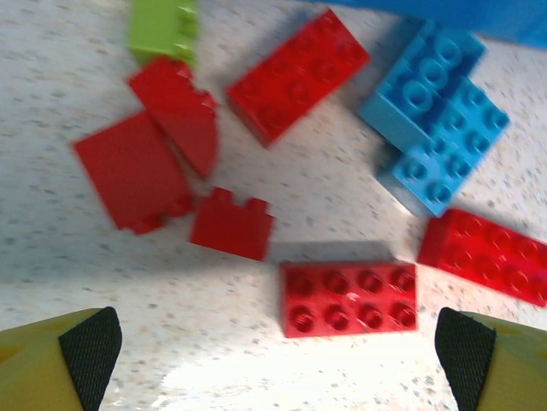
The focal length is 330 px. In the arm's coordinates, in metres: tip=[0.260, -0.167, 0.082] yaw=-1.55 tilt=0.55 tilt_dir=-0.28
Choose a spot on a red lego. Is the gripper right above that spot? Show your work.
Red lego: pixel (320, 59)
Going straight down, the gripper lands at: (253, 281)
Offset right in the picture ≈ 0.029 m
Offset up in the picture ≈ 0.103 m
Picture right, in the arm's axes = (cos(yaw), sin(yaw)) = (cos(-1.55), sin(-1.55)) = (0.021, -1.000)
Picture up, in the arm's axes = (-sin(yaw), cos(yaw)) = (1.000, 0.021)
Move = offset right · picture right + offset up · picture up = 0.029 · (0.021, -1.000) + 0.103 · (1.000, 0.021) = (0.104, -0.027) m
Target = tip + move = (0.260, -0.167) + (0.104, -0.027) = (0.364, -0.194) m
Length of the move = √(0.104² + (-0.027)²) = 0.107 m
Lined up (within 0.02 m)? 0.107 ≥ 0.02, so no
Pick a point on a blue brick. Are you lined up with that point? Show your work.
Blue brick: pixel (428, 175)
Going straight down, the gripper lands at: (253, 281)
Offset right in the picture ≈ 0.080 m
Offset up in the picture ≈ 0.051 m
Picture right, in the arm's axes = (cos(yaw), sin(yaw)) = (cos(-1.55), sin(-1.55)) = (0.021, -1.000)
Picture up, in the arm's axes = (-sin(yaw), cos(yaw)) = (1.000, 0.021)
Move = offset right · picture right + offset up · picture up = 0.080 · (0.021, -1.000) + 0.051 · (1.000, 0.021) = (0.053, -0.079) m
Target = tip + move = (0.260, -0.167) + (0.053, -0.079) = (0.313, -0.246) m
Length of the move = √(0.053² + (-0.079)²) = 0.095 m
Lined up (within 0.02 m)? 0.095 ≥ 0.02, so no
